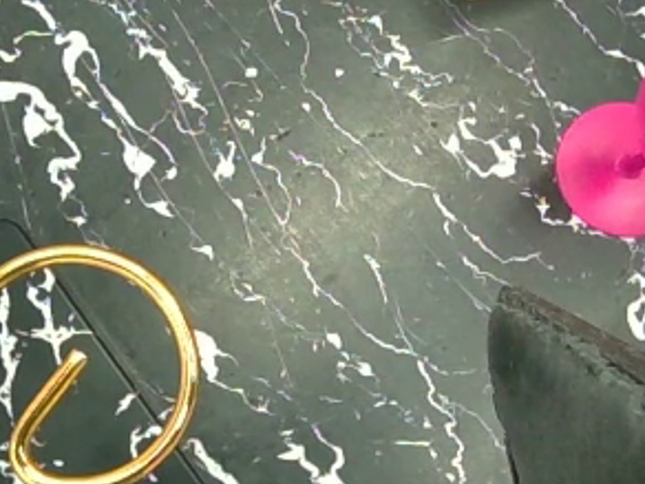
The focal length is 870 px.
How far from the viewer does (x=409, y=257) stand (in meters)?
0.472

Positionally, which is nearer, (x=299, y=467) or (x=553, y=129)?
(x=299, y=467)

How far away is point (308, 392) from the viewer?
1.510 ft

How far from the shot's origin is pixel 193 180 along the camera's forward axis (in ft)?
1.540

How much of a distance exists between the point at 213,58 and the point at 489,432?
24.9 cm

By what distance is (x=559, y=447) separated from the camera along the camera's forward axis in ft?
0.393

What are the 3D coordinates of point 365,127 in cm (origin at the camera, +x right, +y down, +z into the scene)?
(2.3, -6.3, 47.9)

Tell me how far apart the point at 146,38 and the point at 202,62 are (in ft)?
0.114

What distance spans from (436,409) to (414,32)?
0.676ft

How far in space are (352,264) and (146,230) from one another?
112 millimetres

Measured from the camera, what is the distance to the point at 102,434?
16.99 inches

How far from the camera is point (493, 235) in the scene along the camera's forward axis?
1.564 ft

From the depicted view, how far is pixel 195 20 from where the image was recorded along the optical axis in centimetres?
48.0

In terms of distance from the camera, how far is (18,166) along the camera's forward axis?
0.464 m

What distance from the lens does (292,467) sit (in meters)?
0.456

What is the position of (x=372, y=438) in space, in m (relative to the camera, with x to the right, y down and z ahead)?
(0.025, 0.102, 0.460)

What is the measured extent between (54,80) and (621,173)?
1.029 feet

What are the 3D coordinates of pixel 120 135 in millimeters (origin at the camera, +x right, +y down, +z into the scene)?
(-112, -59, 469)

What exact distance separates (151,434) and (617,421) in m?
0.361
